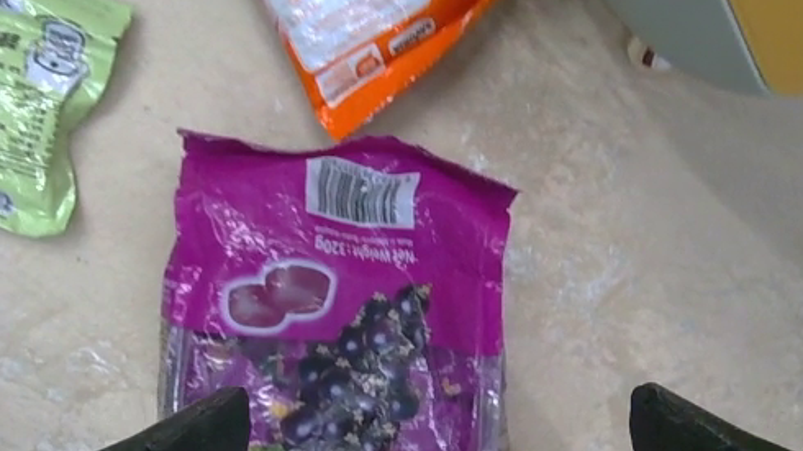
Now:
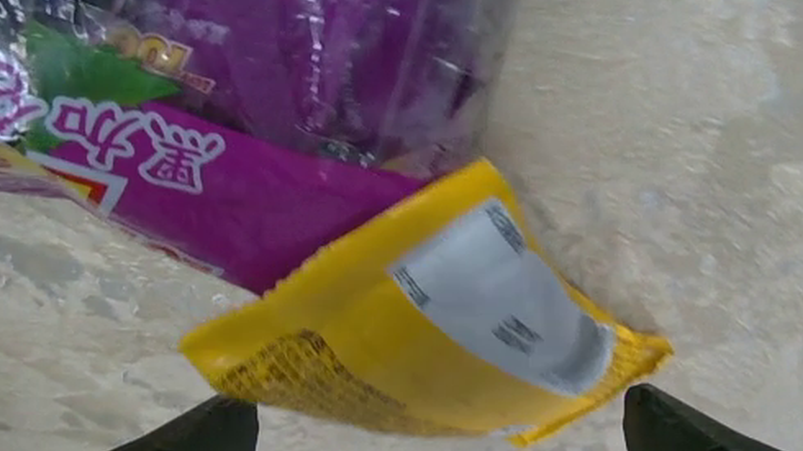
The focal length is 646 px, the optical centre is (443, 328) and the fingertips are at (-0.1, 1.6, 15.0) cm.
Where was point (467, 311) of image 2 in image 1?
out of view
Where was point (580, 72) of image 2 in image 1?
[535, 405]
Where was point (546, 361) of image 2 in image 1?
out of view
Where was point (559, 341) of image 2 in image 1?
out of view
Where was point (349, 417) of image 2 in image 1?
out of view
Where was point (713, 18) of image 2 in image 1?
[578, 363]
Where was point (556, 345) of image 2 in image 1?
out of view
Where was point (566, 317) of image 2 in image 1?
out of view
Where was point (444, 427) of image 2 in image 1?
out of view
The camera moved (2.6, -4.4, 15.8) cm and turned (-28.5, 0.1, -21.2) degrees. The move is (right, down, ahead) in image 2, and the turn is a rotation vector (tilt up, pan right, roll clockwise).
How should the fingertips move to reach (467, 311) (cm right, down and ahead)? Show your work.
Match in image 1: out of view, so can't triangulate
Depth by eye ≈ 11.3 cm
Right of the camera = (x − centre x) × depth / focal length = (467 − 443) × 11.3 / 646 = 0.4 cm
Down from the camera = (y − centre y) × depth / focal length = (311 − 328) × 11.3 / 646 = -0.3 cm
From the fingertips = (right, down, depth) − fingertips = (0.4, -0.3, 11.3) − (-0.1, 1.6, 15.0) = (0.5, -1.9, -3.7) cm
If I closed now, would that point be between the fingertips? no
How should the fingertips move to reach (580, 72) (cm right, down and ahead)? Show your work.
Match in image 1: (535, 405)
Lens distortion: small, but the parallax is too slight for a reliable depth
Depth by eye ≈ 14.5 cm
Right of the camera = (x − centre x) × depth / focal length = (580 − 443) × 14.5 / 646 = 3.1 cm
Down from the camera = (y − centre y) × depth / focal length = (72 − 328) × 14.5 / 646 = -5.7 cm
From the fingertips = (right, down, depth) − fingertips = (3.1, -5.7, 14.5) − (-0.1, 1.6, 15.0) = (3.2, -7.3, -0.5) cm
If I closed now, would that point be between the fingertips? no
